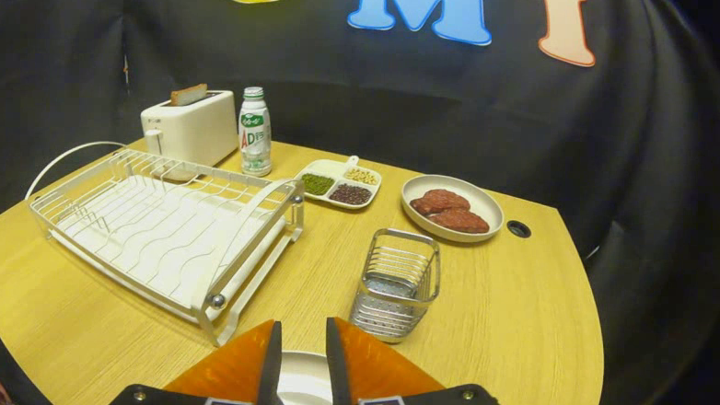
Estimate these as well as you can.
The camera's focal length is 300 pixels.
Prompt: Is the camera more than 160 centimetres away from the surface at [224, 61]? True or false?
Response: false

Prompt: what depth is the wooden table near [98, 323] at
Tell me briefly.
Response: Roughly 21.9 centimetres.

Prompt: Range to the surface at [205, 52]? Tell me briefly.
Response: About 66.8 centimetres from the camera.

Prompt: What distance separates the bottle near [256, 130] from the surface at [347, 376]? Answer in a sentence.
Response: They're about 51.5 centimetres apart.

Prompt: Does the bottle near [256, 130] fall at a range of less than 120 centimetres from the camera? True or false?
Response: true

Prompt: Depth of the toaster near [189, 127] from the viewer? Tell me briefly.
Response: Somewhere near 46.5 centimetres.

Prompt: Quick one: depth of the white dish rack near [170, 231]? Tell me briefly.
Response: 37.7 centimetres from the camera.

